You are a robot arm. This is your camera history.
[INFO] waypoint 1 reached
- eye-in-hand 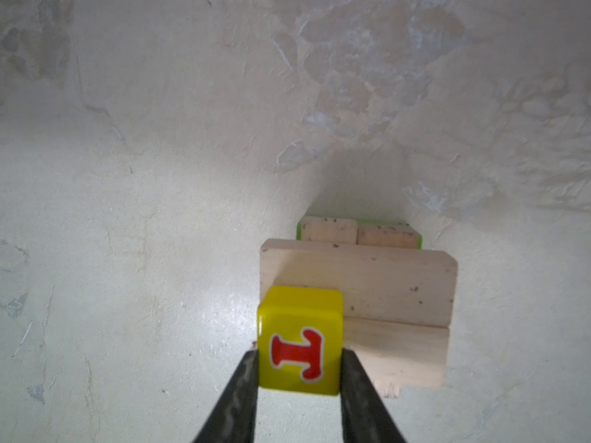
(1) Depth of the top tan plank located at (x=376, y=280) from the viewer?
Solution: Approximately 10.2 centimeters
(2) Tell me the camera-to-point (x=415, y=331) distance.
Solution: Approximately 10.3 centimeters
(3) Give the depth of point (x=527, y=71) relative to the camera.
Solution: Approximately 13.1 centimeters
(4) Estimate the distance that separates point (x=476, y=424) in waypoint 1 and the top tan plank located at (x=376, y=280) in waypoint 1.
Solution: Approximately 14.4 centimeters
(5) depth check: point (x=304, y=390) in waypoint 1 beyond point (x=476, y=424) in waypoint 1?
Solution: Nope
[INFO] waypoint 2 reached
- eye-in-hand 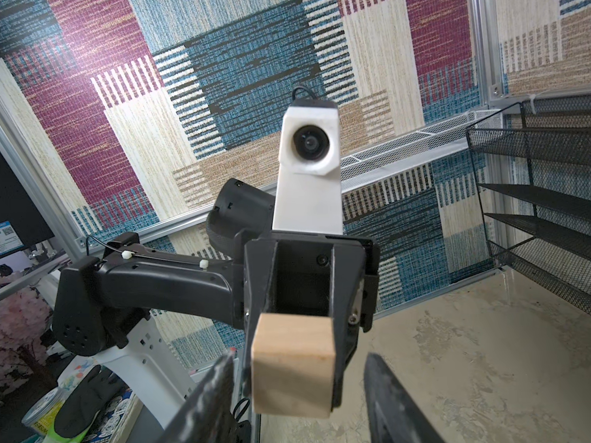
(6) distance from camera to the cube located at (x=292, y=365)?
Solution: Approximately 9.3 centimeters
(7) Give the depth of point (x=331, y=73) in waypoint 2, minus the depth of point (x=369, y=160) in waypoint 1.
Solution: 42.4 centimeters
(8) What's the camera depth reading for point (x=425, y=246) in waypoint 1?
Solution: Approximately 15.4 centimeters
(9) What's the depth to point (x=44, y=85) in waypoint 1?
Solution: Approximately 17.5 centimeters
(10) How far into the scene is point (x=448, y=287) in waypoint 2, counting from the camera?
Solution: Approximately 74.6 centimeters
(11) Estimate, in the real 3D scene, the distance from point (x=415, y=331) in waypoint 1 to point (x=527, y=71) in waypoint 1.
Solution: Approximately 13.4 centimeters
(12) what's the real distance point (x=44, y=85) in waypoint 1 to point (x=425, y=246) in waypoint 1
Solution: Approximately 25.8 centimeters
